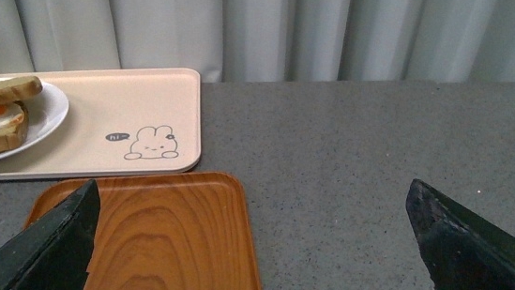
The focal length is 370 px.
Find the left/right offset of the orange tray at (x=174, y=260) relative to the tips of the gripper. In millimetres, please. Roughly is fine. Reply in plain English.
About 47mm to the left, I think.

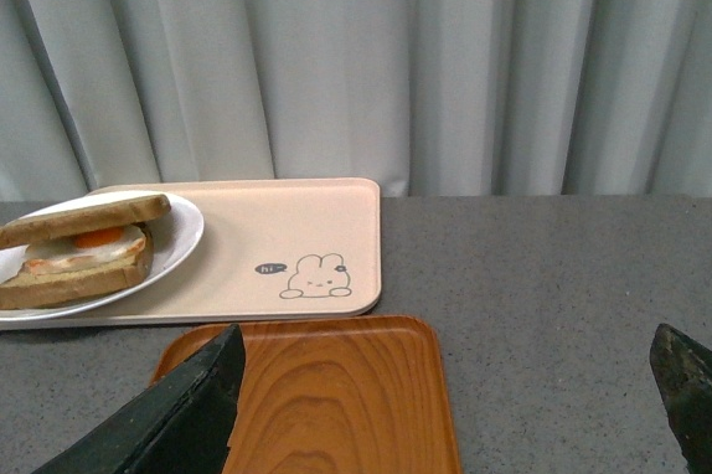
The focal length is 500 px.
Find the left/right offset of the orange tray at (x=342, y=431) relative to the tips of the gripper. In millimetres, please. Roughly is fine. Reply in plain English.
About 47mm to the left, I think.

